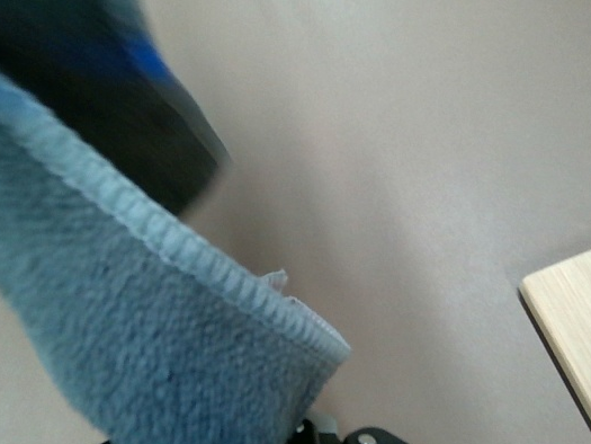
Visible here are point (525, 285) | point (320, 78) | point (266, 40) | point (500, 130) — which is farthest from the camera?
point (266, 40)

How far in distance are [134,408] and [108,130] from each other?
13.2cm

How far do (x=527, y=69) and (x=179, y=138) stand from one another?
0.29 m

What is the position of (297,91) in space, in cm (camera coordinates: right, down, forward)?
(0.2, -11.8, 40.1)

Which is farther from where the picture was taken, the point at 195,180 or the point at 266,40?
the point at 266,40

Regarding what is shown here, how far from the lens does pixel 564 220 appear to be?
0.955 feet

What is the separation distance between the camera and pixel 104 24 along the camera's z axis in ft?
0.61

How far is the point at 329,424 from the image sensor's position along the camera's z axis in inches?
10.69

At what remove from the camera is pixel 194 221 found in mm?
381

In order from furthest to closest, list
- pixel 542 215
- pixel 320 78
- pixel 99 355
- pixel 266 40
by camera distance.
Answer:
1. pixel 266 40
2. pixel 320 78
3. pixel 542 215
4. pixel 99 355

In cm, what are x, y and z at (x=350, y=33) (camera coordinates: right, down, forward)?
(5.1, -17.5, 40.8)

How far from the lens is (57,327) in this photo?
118 millimetres

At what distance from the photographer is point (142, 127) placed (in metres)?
0.20

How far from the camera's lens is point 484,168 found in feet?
1.06

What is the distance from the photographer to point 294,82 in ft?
1.33

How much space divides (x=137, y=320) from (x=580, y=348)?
0.25 metres

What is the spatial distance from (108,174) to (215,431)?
8.1cm

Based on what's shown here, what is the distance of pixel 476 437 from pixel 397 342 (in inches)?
2.90

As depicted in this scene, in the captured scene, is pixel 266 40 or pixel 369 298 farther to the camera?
pixel 266 40

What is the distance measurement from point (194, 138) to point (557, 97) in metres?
0.28

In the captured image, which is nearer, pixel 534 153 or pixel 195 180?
pixel 195 180

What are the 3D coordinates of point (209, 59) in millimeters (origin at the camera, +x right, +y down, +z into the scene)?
(-87, -166, 451)

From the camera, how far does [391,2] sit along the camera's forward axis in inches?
16.07
